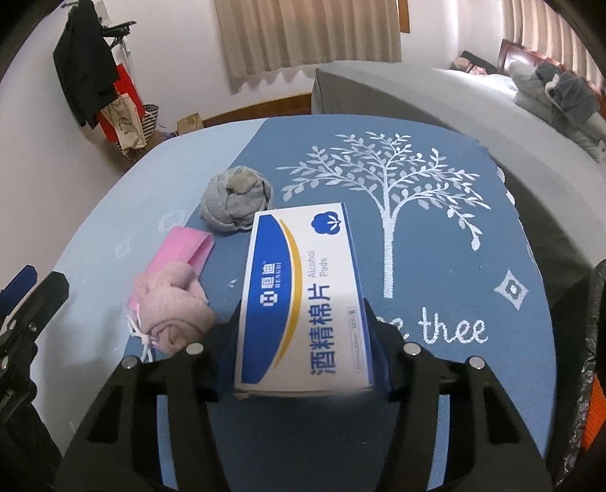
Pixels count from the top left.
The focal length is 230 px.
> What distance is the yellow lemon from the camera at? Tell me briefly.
I can't answer that: there isn't a yellow lemon in the photo.
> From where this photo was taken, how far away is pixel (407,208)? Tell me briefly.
17.0 centimetres, roughly.
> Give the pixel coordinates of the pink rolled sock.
(174,306)
